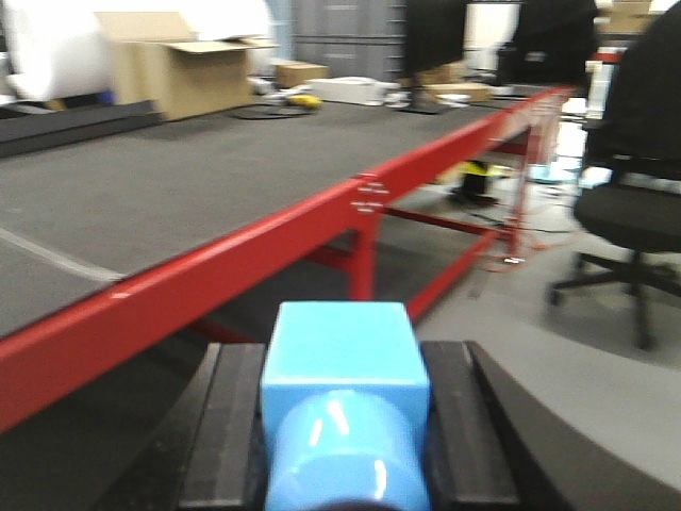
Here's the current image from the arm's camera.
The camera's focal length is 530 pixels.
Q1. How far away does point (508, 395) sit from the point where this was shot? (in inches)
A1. Maybe 3.7 in.

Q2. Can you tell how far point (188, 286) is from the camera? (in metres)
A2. Roughly 0.759 m from the viewpoint.

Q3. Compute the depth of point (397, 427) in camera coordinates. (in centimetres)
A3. Its depth is about 9.2 cm.

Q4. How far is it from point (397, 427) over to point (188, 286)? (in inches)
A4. Looks like 27.8 in.

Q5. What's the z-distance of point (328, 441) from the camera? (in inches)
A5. About 3.3 in from the camera.

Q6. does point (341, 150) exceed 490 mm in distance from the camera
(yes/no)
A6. yes

